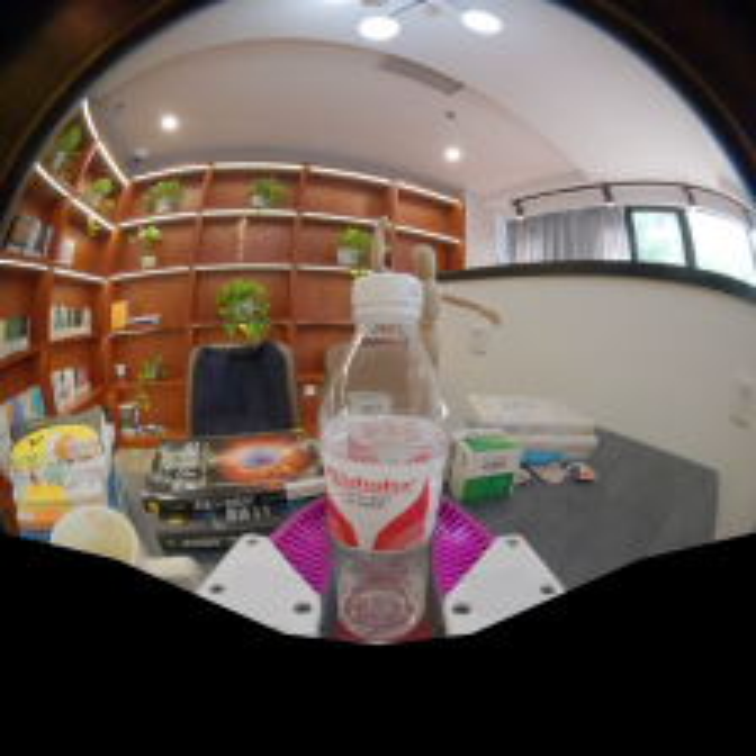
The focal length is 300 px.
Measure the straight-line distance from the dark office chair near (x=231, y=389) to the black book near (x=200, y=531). 665mm
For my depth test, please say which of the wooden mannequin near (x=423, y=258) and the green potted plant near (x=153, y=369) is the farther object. The green potted plant
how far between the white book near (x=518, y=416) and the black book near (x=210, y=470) 469mm
